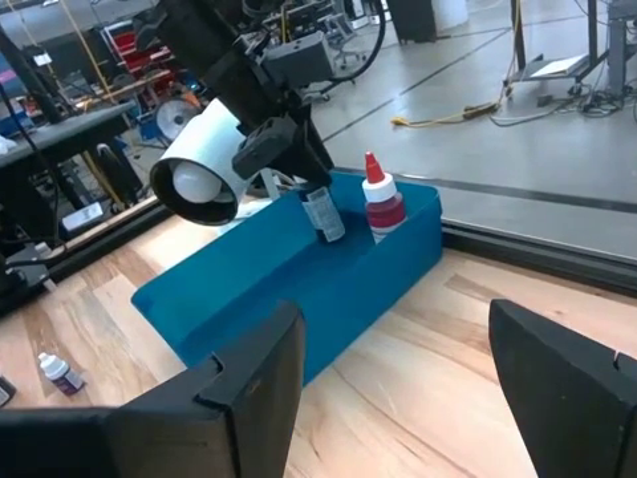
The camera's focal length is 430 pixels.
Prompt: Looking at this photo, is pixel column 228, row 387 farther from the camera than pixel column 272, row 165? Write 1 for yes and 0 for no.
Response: 0

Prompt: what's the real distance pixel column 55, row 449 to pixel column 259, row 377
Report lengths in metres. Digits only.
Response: 0.036

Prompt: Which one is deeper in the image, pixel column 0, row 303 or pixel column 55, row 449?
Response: pixel column 0, row 303

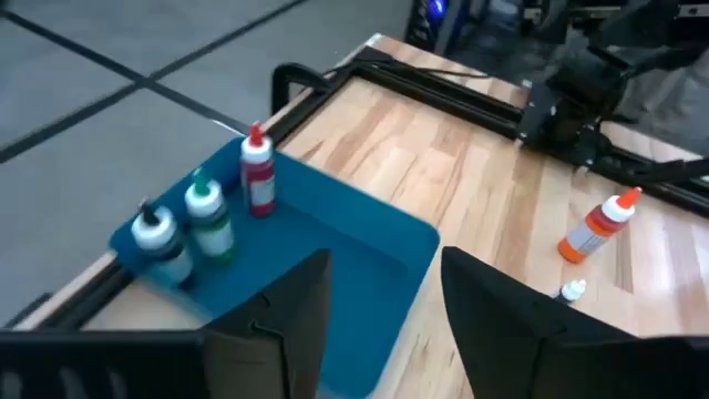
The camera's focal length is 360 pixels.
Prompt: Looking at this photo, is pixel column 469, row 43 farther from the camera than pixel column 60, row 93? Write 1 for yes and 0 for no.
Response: 1

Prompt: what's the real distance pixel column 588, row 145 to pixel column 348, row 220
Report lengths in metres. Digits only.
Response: 0.422

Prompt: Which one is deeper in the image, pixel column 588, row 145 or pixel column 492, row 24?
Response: pixel column 492, row 24

